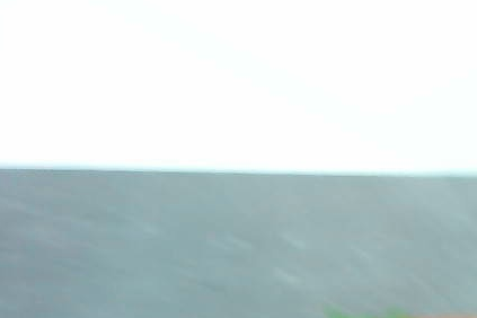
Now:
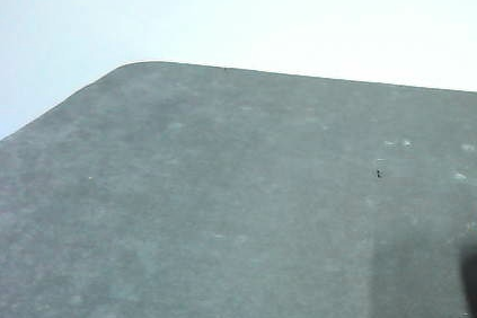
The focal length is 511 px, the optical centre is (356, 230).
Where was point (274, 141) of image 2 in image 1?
[108, 267]
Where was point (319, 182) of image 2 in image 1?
[154, 312]
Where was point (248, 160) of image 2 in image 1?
[81, 297]
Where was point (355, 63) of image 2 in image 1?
[189, 160]
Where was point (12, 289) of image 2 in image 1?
out of view
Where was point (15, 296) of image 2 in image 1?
out of view
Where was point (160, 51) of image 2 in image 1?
out of view
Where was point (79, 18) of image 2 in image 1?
out of view
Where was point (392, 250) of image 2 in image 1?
out of view
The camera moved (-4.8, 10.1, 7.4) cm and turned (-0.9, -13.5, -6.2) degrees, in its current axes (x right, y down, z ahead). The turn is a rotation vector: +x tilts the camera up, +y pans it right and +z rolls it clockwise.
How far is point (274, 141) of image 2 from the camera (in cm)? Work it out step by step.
Match in image 1: (108, 267)
Lens distortion: small
Corrected for the turn = (108, 267) rotated by (0.9, 13.5, 6.2) degrees = (242, 238)
Disparity in y = 238 - 141 = 97 px
Pixels from centre = 238 - 230 = 8 px
Depth = (focal length * move down - pixels from centre * move ahead) / disparity = (511 * 10.1 - 8 * 7.4) / 97 = (5161.1 - 59.2) / 97 = 5101.9 / 97 = 52.6 cm
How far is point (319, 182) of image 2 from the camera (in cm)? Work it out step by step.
Match in image 1: (154, 312)
Lens distortion: small
Corrected for the turn = (154, 312) rotated by (0.9, 13.5, 6.2) degrees = (277, 284)
Disparity in y = 284 - 182 = 102 px
Pixels from centre = 284 - 230 = 54 px
Depth = (focal length * move down - pixels from centre * move ahead) / disparity = (511 * 10.1 - 54 * 7.4) / 102 = (5161.1 - 399.6) / 102 = 4761.5 / 102 = 46.7 cm
